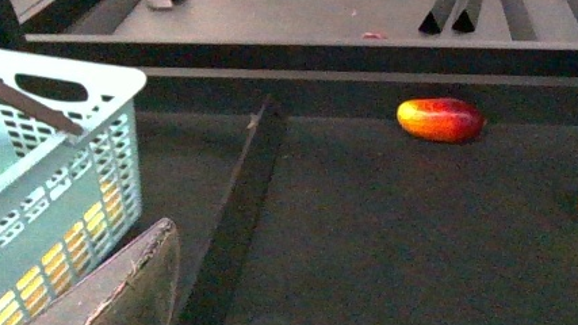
How far ahead along the tool axis is the basket near x=31, y=186 from the TCP? (in centimetres) Leave out the unit. 27.8
to reach the basket near x=31, y=186 do the jaws go right? No.
